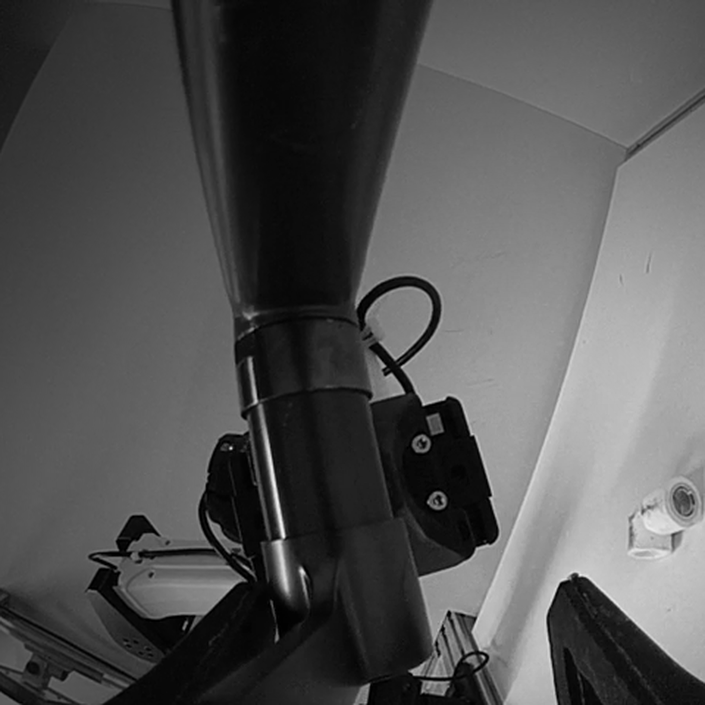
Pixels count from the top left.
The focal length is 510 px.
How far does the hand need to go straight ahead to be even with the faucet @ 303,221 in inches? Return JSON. {"value_in": 0.4}
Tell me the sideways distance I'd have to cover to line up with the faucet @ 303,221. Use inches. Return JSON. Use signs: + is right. {"right_in": -0.7}
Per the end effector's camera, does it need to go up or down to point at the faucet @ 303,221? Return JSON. {"value": "up"}
